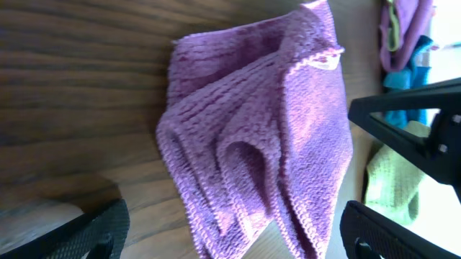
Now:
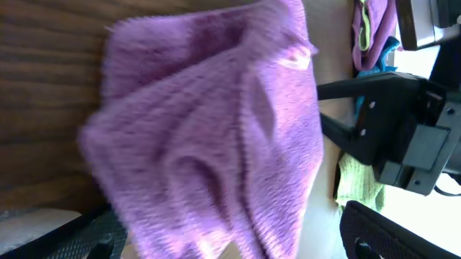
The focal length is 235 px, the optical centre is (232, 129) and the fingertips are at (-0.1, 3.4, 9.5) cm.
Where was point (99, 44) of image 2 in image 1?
[166, 56]
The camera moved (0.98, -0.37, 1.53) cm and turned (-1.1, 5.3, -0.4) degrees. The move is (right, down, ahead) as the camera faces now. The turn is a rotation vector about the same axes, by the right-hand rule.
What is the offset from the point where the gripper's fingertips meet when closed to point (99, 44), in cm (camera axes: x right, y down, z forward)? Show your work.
Match in image 1: (166, 56)
Lens distortion: small
Without the rotation = (166, 56) rotated by (1.1, -5.3, 0.4) degrees = (142, 48)
Shift in x = 142 − 99 = 43 px
Pixels from centre = 142 − 232 = -90 px
Depth = (focal length × move right − pixels from centre × move ahead) ÷ shift = (235 × 0.98 − (-90) × 1.53) ÷ 43 = (230.3 − (-137.7)) ÷ 43 = 368 ÷ 43 = 8.6 cm
Right of the camera = (x − centre x) × depth ÷ focal length = (99 − 232) × 8.6 ÷ 235 = -4.9 cm
Down from the camera = (y − centre y) × depth ÷ focal length = (44 − 129) × 8.6 ÷ 235 = -3.1 cm
Offset = (right, down, depth) − fingertips = (-4.9, -3.1, 8.6) − (-0.1, 3.4, 9.5) = (-4.8, -6.5, -0.9) cm
Is that point where the fingertips would close? no
